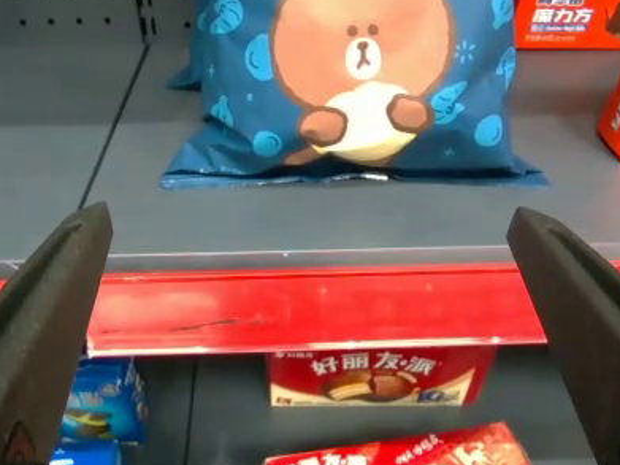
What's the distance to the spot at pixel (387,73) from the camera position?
252 millimetres
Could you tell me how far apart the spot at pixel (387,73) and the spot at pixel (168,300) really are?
151 millimetres
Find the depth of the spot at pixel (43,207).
270 millimetres
